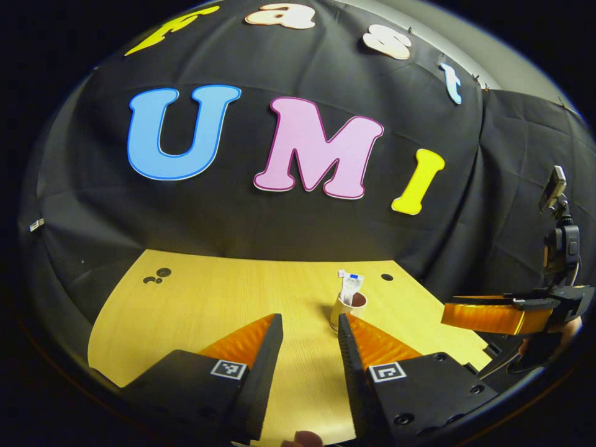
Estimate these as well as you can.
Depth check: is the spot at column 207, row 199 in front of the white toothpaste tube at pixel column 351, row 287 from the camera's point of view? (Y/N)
N.

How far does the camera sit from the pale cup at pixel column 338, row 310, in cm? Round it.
44 centimeters.

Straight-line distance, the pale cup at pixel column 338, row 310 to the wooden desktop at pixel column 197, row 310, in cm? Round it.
37 centimeters.

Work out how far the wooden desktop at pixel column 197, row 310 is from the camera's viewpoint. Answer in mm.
431 millimeters.

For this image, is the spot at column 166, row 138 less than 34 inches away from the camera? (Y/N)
Y.

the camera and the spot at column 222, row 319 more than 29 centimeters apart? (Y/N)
Y.

